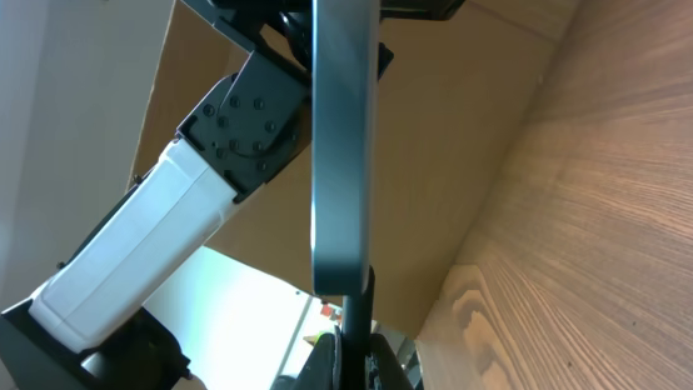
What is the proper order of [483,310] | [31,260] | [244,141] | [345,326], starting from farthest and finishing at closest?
[31,260] > [483,310] > [244,141] > [345,326]

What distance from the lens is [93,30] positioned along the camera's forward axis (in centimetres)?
235.9

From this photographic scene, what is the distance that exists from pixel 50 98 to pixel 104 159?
0.452m

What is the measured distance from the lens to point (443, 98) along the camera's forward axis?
2.631 ft

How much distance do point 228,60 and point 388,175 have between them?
376mm

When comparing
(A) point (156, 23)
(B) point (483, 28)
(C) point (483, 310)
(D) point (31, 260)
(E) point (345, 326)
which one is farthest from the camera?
(D) point (31, 260)

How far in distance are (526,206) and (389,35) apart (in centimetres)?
41.4

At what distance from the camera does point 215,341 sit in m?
2.758

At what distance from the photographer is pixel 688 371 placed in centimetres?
27.0

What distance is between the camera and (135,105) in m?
2.440

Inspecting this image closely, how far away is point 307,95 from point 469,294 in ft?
1.872

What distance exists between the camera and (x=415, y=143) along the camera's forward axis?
81.5cm

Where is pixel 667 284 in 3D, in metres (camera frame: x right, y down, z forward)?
(0.258, 0.072, 0.315)

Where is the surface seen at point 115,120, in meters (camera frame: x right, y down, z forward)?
(-1.381, -0.445, 2.456)

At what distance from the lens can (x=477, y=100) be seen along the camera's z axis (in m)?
0.803

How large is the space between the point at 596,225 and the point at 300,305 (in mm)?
2398

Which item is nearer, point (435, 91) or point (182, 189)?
point (182, 189)

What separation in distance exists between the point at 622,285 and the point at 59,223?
9.953ft

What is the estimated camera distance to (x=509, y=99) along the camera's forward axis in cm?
80.1

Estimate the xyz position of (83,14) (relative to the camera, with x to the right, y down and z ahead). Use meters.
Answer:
(-1.497, -1.028, 2.343)

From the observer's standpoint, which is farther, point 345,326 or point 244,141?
point 244,141

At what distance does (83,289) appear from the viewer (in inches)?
10.81
